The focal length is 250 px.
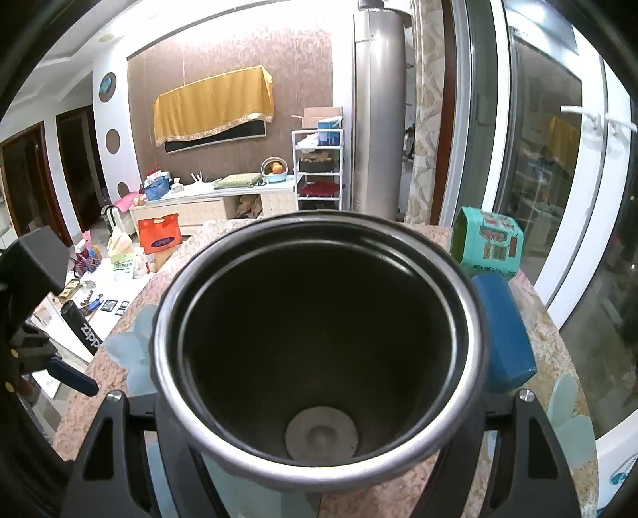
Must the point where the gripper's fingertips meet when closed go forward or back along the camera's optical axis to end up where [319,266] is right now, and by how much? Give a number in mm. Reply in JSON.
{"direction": "back", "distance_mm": 42}

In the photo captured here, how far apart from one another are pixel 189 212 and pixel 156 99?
4.094ft

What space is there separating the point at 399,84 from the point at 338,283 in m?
1.642

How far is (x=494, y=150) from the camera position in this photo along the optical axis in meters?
0.783

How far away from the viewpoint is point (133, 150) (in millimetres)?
1782

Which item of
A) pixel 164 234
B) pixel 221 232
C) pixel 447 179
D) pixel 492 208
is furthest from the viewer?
pixel 447 179

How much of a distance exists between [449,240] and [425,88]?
45.35 inches

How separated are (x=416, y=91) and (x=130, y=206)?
2.646 m

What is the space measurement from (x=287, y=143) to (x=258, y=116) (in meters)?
0.324

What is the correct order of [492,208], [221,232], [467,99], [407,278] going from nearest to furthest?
[407,278], [221,232], [492,208], [467,99]

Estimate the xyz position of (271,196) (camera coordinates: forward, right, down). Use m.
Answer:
(1.699, -0.360, -0.540)

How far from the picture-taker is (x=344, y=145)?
5.060 feet

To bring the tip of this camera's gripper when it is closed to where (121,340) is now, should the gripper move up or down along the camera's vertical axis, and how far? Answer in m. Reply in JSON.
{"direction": "down", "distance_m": 0.057}

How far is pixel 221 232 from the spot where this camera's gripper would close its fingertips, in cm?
40.1

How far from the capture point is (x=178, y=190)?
1801 millimetres

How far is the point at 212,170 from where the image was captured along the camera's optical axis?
188.6 cm

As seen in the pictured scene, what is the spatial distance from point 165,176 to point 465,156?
7.901 ft

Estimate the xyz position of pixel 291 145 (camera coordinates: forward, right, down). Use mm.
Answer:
(1731, -229, -981)

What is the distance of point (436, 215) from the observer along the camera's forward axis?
150.9cm

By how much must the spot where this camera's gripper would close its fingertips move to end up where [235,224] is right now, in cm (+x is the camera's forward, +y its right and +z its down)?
(35.4, -17.8, -13.3)

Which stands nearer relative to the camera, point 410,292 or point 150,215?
point 410,292

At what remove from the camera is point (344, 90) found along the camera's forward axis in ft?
4.610

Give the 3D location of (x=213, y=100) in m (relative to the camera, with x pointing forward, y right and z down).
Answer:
(1.481, -0.863, -1.378)

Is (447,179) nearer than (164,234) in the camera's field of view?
No

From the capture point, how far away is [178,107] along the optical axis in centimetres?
149.9

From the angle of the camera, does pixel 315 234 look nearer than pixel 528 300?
Yes

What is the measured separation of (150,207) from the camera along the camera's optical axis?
1.791m
